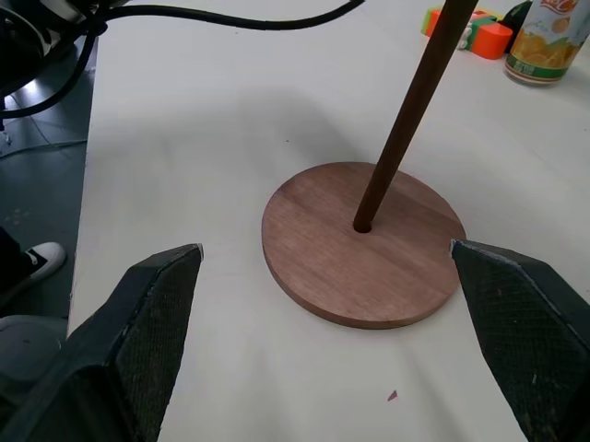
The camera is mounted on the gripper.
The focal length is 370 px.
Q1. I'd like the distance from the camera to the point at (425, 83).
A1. 6.4 in

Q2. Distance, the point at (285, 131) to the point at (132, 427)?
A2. 12.0 in

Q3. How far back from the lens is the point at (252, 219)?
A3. 10.5 in

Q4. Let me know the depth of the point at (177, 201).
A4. 10.9 in

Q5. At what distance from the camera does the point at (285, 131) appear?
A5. 13.4 in

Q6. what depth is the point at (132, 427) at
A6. 2.4 in

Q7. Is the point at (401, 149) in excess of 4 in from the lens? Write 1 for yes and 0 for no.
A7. 1

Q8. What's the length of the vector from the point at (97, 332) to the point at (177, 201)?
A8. 8.9 in

